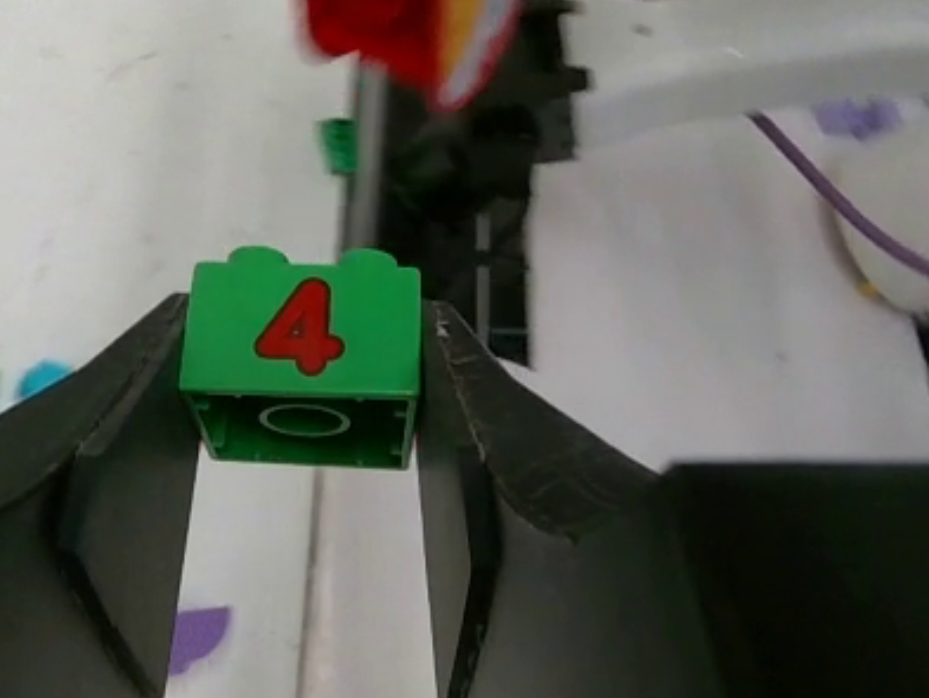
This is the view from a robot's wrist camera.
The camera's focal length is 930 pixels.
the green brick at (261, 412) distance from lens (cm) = 12.8
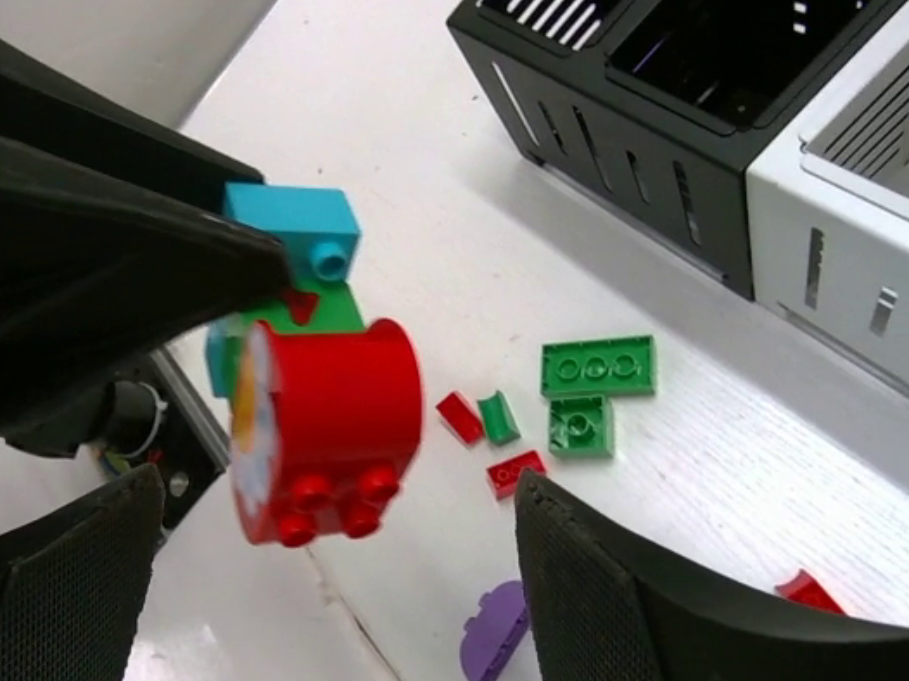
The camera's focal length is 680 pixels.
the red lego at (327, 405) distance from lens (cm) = 13.9
